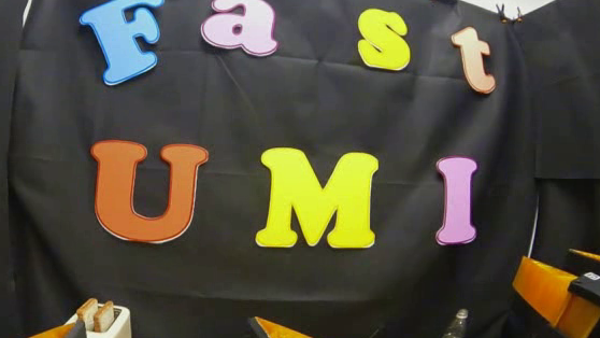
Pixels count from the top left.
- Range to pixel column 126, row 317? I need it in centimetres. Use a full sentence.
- The camera sees pixel column 126, row 317 at a depth of 58.6 centimetres.
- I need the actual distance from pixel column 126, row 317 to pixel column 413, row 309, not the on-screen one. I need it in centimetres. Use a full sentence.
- In the real scene, pixel column 126, row 317 and pixel column 413, row 309 are separated by 80.2 centimetres, point to point.
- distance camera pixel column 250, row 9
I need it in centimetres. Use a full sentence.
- From the lens, pixel column 250, row 9 is about 95.1 centimetres away.
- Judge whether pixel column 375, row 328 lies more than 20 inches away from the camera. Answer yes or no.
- Yes.
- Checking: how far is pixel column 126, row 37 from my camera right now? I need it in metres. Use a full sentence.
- The distance from the camera to pixel column 126, row 37 is 0.835 metres.
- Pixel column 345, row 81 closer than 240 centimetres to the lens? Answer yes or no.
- Yes.
